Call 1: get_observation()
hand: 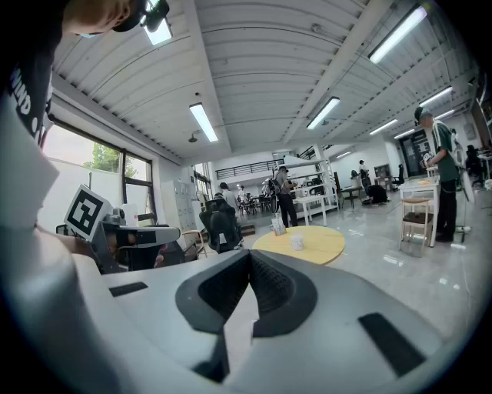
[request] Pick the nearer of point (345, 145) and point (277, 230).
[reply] Point (277, 230)
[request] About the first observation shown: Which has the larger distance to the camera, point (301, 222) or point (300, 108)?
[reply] Point (301, 222)
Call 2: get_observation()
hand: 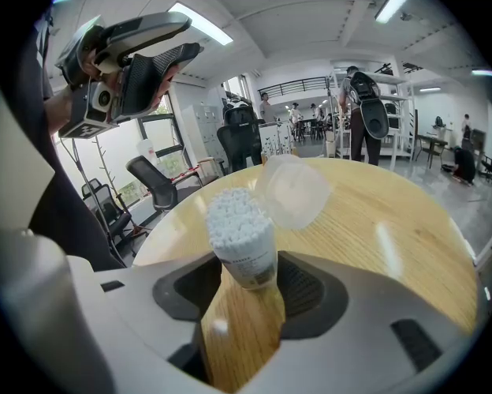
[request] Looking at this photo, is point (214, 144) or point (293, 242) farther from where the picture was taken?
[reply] Point (214, 144)
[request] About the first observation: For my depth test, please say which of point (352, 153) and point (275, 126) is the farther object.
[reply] Point (352, 153)
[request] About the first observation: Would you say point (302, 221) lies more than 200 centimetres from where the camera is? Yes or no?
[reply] Yes
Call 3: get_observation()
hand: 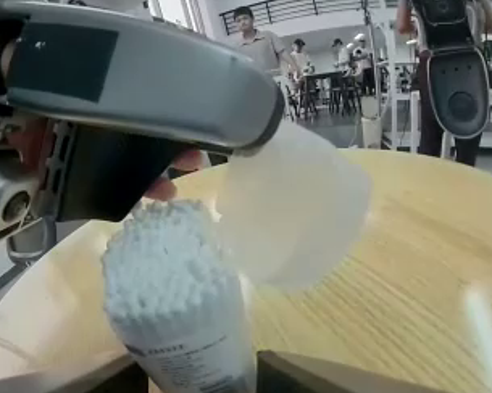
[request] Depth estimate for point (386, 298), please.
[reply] 14 centimetres
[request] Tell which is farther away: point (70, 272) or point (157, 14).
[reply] Point (157, 14)
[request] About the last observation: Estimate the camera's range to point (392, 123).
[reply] 244 centimetres
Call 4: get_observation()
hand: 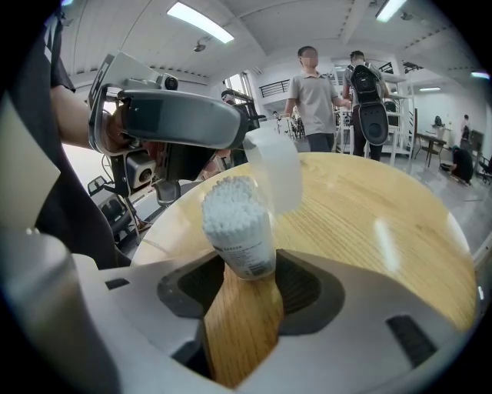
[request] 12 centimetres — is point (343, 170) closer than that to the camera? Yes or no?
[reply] No
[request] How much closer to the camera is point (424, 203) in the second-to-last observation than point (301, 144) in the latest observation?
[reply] 303 centimetres
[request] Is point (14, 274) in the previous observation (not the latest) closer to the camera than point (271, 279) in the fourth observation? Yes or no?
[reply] No
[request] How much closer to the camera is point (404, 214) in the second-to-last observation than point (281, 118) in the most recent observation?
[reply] 8 centimetres
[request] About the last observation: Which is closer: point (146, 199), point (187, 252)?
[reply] Point (187, 252)
